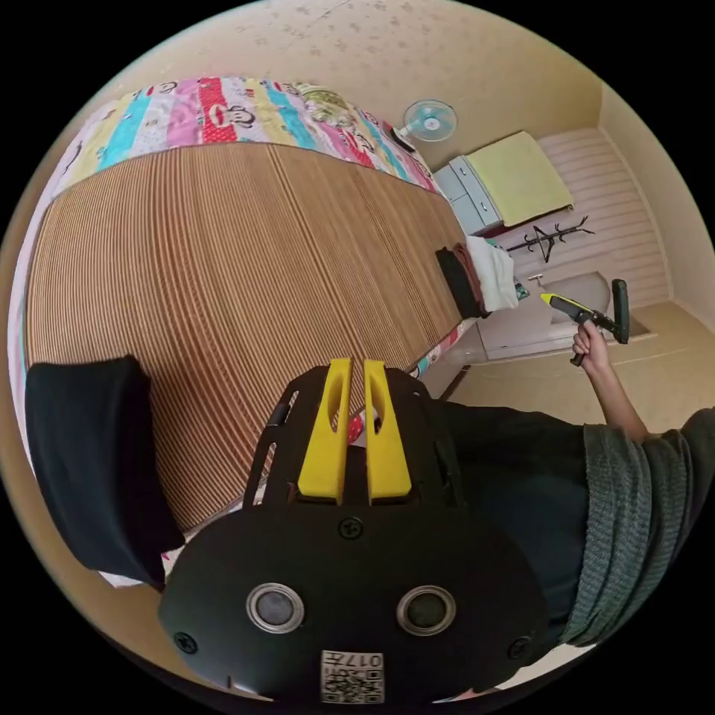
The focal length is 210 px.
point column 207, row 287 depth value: 25.1 cm
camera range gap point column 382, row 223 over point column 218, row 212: 28.7 cm
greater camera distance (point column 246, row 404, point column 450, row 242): Point column 450, row 242
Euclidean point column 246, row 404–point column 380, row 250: 49.1 cm
